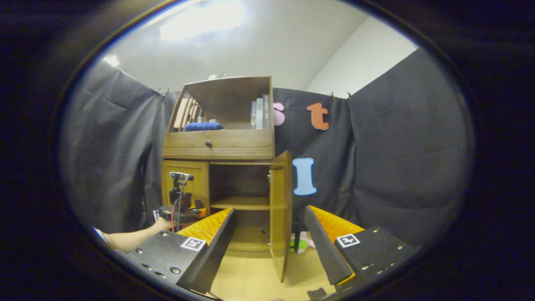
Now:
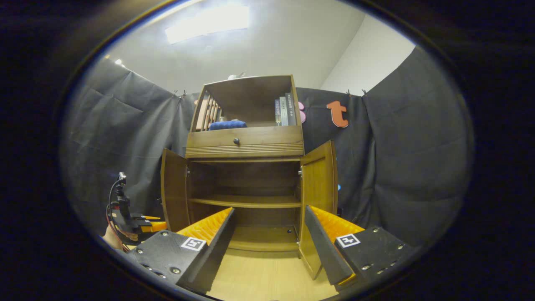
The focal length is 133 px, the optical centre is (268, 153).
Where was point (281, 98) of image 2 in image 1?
[258, 100]
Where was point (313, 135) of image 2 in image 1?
[291, 137]
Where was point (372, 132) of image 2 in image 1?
[353, 135]
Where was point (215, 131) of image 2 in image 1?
[189, 133]
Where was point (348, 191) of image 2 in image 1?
[324, 194]
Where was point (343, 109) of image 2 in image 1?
[325, 112]
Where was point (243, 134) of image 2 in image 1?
[215, 137]
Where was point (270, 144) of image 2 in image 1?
[240, 147]
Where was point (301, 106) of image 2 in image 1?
[281, 107]
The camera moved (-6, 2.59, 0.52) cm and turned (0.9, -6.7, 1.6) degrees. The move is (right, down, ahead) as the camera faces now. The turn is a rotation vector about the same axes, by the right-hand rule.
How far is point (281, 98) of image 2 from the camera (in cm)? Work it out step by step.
In image 1: (258, 100)
Lens distortion: too large to triangulate
Depth: about 74.7 cm
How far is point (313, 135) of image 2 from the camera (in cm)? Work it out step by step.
In image 1: (291, 137)
Lens distortion: small
With the camera's turn undone = (291, 137) rotated by (-0.9, 6.7, -1.6) degrees = (307, 138)
Parallax in x = 307 - 313 = -6 px, too small to triangulate
Depth: about 96.9 cm
